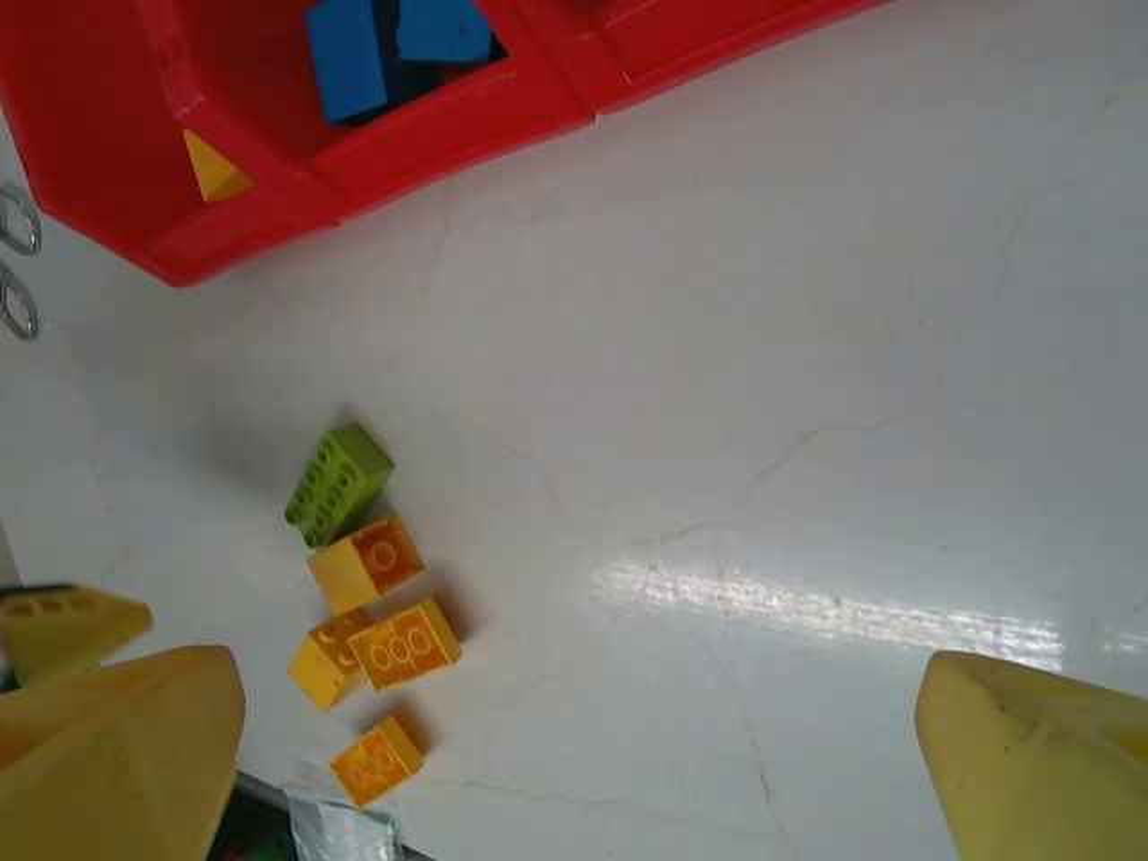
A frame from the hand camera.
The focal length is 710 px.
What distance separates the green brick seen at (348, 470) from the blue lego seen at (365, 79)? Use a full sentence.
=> The 3D distance between the green brick seen at (348, 470) and the blue lego seen at (365, 79) comes to 164 mm.
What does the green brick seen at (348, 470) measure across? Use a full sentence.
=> The real-world width of the green brick seen at (348, 470) is close to 34 mm.
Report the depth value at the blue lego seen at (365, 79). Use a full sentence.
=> From the viewpoint of this photo, the blue lego seen at (365, 79) is 245 mm away.
